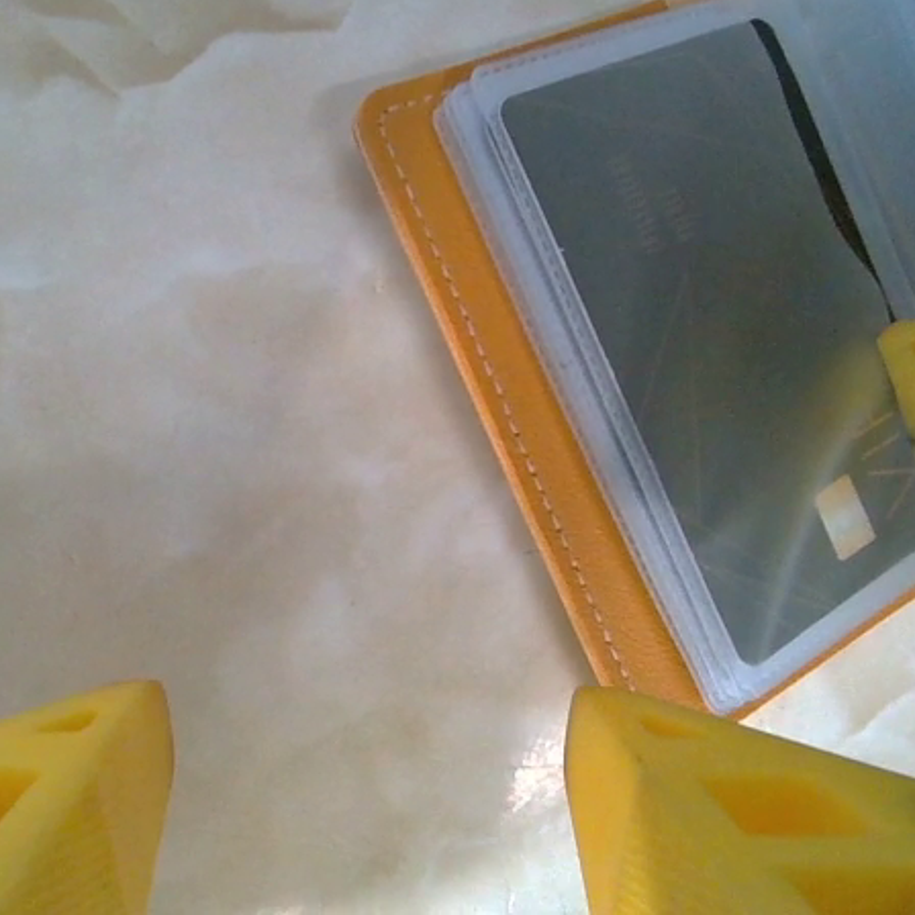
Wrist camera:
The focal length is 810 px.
How much length does the grey card have? Tell me briefly.
It comes to about 3.4 inches.
Please tell me the depth of the grey card as seen from the camera. Tell me briefly.
Estimated at 4.6 inches.
